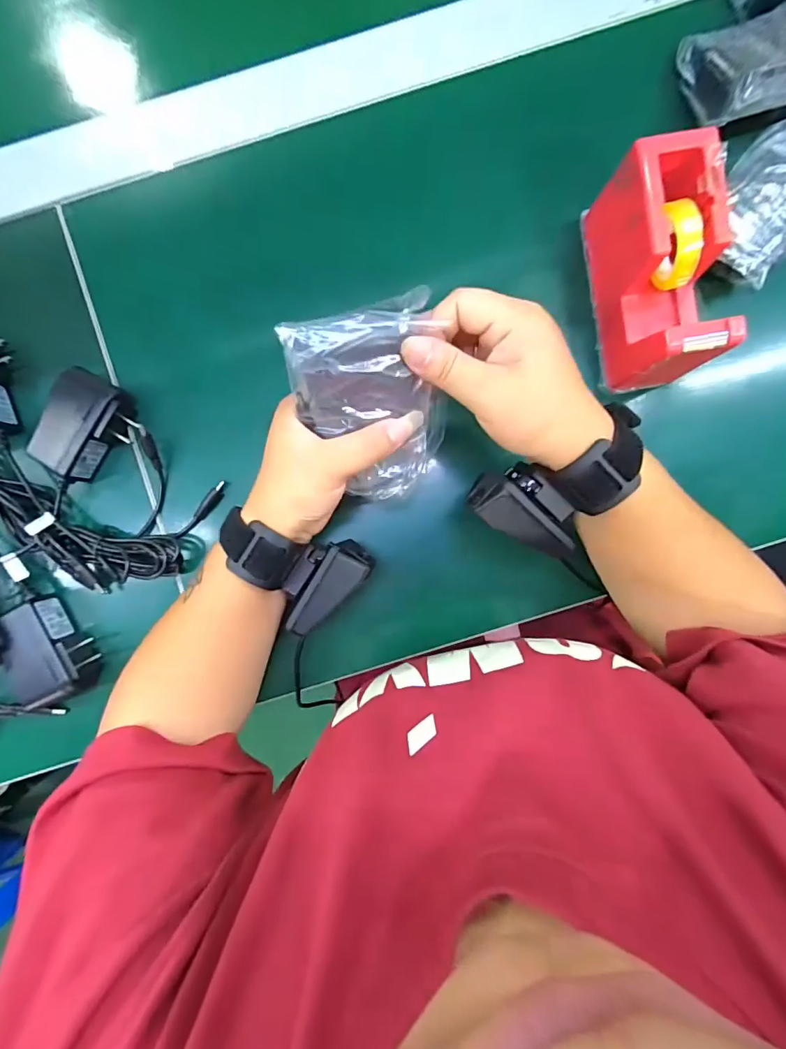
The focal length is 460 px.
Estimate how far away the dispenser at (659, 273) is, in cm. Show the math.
Opposite edges: (642, 138), (677, 380)
Real size ≈ 15.9 cm
Size in the image = √((677 - 642)² + (380 - 138)²) = 245 px
Distance from the camera = focal length · real size / size in the image = 460 · 15.9 / 245 = 29.9 cm
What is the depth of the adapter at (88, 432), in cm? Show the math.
Opposite edges: (107, 380), (52, 473)
Real size ≈ 7.7 cm
Size in the image = √((107 - 52)² + (473 - 380)²) = 108 px
Distance from the camera = focal length · real size / size in the image = 460 · 7.7 / 108 = 32.8 cm
